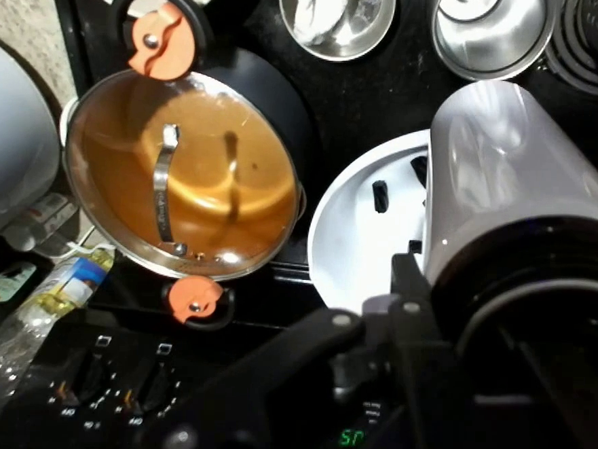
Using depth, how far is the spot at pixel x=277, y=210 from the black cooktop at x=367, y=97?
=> Measured in 3D, the distance from the spot at pixel x=277, y=210 to the black cooktop at x=367, y=97 is 17.3cm.
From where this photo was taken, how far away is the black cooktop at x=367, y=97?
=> The black cooktop at x=367, y=97 sits 55.6cm from the camera.
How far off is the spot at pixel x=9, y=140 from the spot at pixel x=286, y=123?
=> Measured in 3D, the distance from the spot at pixel x=286, y=123 to the spot at pixel x=9, y=140 is 34.3cm.
